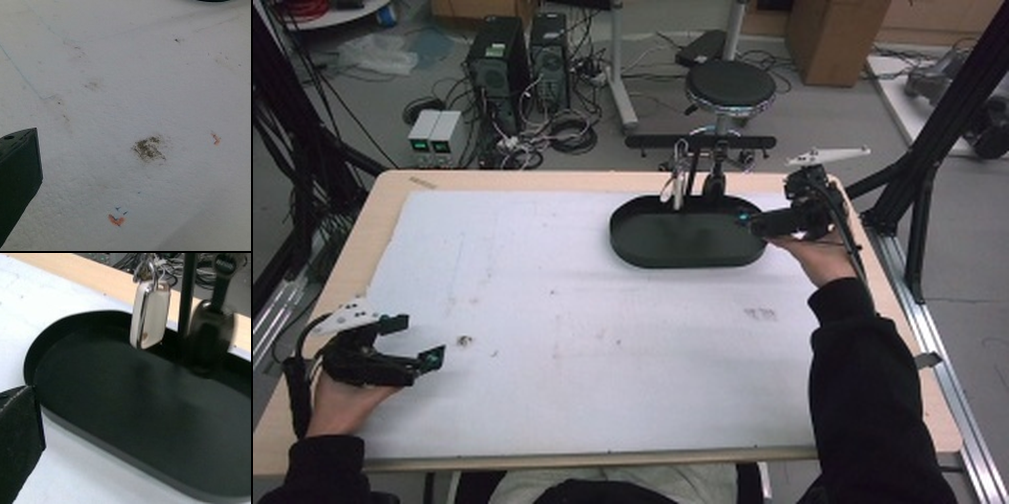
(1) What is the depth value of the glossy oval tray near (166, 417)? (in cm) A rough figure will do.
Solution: 30 cm
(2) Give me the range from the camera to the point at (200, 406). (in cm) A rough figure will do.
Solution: 31 cm
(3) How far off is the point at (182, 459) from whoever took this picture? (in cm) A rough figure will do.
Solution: 27 cm
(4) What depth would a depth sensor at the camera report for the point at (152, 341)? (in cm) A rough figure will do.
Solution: 29 cm
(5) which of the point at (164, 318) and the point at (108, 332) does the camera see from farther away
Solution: the point at (108, 332)
